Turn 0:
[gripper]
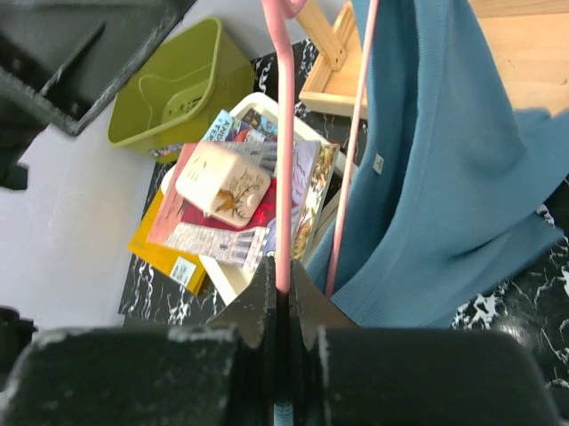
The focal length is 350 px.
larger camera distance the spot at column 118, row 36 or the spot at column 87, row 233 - the spot at column 87, row 233
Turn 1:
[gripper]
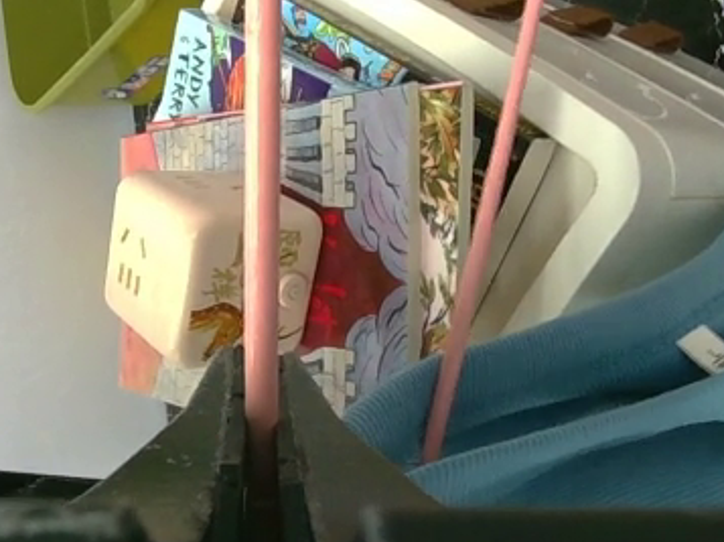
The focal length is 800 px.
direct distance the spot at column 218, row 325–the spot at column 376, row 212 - 65 millimetres
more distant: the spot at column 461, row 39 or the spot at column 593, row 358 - the spot at column 461, row 39
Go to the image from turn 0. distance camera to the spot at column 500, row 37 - 581 millimetres
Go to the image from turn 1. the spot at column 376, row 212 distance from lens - 268 millimetres
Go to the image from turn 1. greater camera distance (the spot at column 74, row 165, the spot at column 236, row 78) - the spot at column 74, row 165
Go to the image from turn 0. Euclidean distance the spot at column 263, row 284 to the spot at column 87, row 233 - 929 millimetres
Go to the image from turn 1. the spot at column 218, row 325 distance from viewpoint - 265 millimetres
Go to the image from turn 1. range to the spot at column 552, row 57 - 335 millimetres
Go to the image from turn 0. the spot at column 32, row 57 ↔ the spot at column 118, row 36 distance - 44 millimetres
